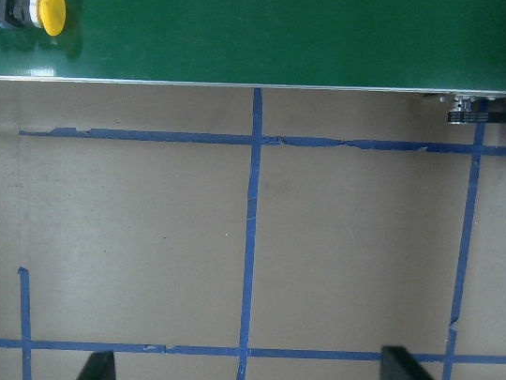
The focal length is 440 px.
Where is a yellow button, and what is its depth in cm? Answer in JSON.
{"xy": [52, 4], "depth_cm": 36.1}
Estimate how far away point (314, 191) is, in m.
0.470
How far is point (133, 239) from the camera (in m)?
0.475
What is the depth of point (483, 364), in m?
0.502
